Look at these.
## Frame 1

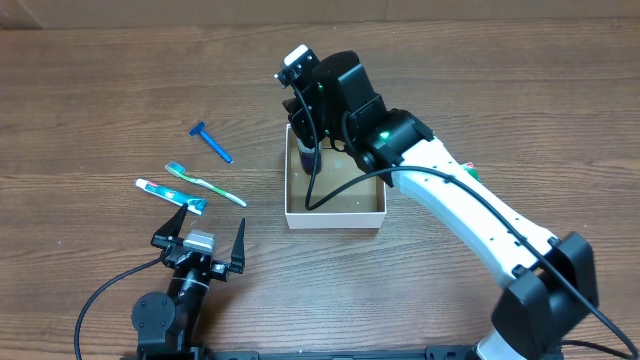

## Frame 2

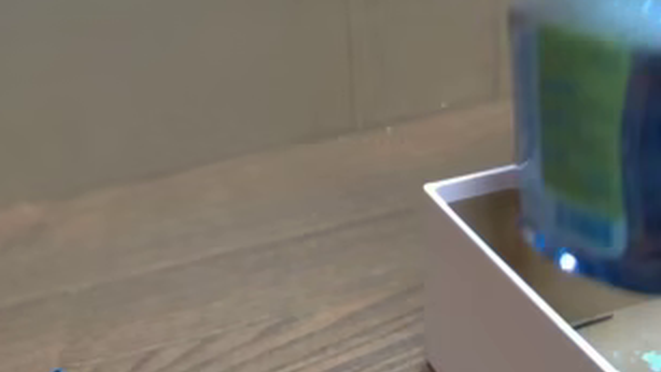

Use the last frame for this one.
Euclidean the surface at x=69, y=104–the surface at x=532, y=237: 41.4 centimeters
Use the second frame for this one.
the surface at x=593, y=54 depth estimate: 23.4 centimeters
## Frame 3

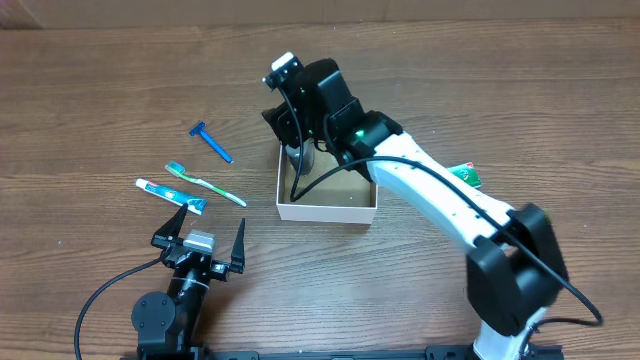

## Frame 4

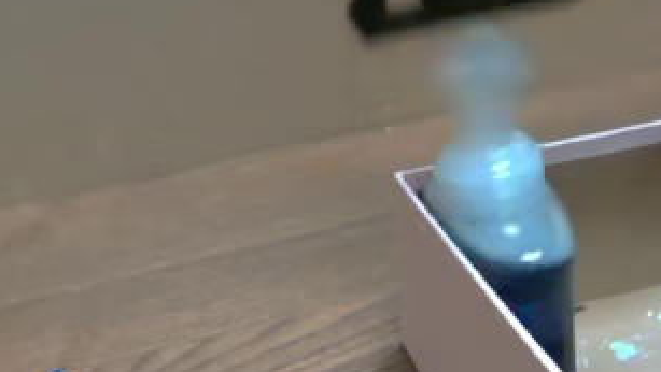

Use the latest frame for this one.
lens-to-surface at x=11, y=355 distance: 39.6 centimeters
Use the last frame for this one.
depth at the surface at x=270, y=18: 59.0 centimeters
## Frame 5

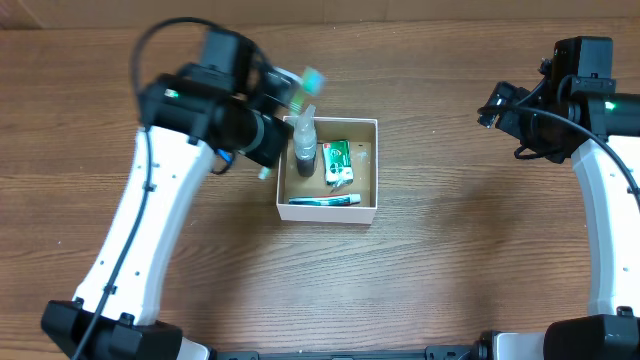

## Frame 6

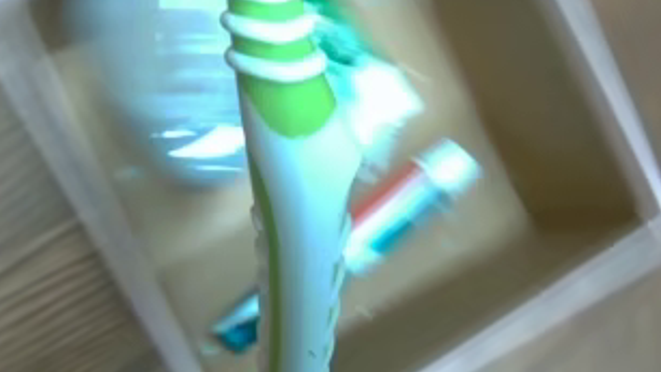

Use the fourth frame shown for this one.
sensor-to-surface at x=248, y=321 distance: 40.9 centimeters
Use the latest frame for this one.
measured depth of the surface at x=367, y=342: 32.0 centimeters
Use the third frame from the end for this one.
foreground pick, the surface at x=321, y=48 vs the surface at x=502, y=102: the surface at x=502, y=102
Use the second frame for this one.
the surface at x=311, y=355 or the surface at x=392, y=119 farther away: the surface at x=392, y=119
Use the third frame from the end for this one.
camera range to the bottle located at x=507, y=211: 28.5 centimeters
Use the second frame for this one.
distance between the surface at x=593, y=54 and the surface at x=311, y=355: 21.9 centimeters
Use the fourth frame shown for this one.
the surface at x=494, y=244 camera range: 28.5 centimeters
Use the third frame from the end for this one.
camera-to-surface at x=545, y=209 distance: 28.1 centimeters
